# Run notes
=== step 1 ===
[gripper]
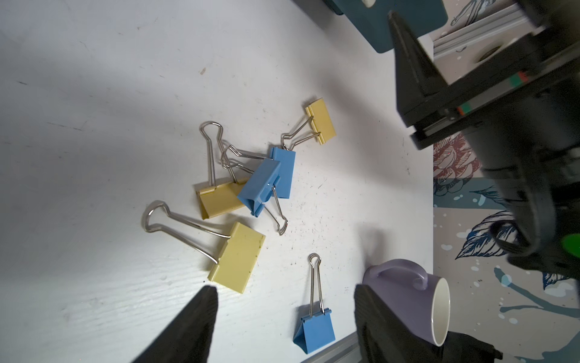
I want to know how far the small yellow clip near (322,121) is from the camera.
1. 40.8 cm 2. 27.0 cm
2
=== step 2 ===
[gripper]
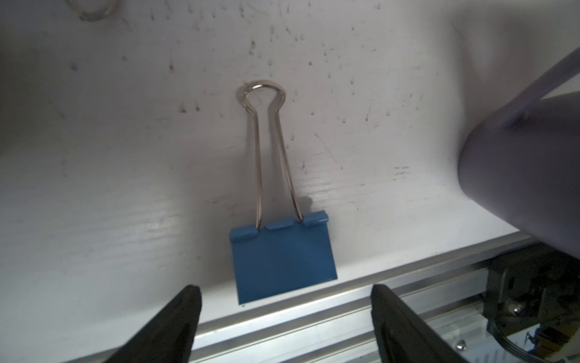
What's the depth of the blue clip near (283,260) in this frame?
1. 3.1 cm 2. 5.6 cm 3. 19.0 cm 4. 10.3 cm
4
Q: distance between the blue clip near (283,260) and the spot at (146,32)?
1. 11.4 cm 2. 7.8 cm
1
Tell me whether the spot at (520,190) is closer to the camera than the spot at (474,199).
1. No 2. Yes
2
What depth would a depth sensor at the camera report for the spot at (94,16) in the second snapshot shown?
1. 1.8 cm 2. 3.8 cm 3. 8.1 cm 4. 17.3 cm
3
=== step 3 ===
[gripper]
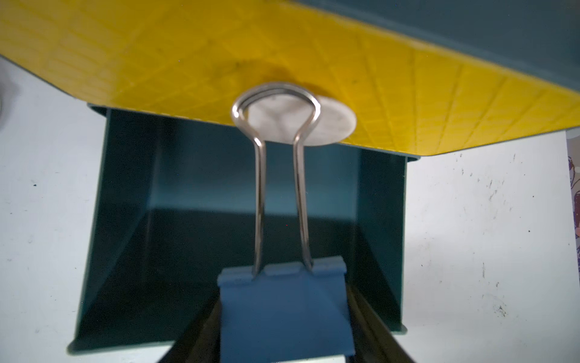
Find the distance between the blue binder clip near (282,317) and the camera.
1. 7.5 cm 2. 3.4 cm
1
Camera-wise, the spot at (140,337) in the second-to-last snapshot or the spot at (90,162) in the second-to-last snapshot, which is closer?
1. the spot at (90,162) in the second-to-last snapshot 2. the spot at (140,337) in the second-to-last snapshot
2
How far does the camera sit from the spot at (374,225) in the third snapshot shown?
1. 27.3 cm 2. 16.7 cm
2
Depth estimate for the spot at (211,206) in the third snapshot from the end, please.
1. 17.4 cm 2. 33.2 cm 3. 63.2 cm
1
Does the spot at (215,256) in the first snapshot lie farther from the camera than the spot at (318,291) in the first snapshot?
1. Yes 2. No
2
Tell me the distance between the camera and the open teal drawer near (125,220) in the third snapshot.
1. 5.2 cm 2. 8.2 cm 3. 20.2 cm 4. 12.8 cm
4
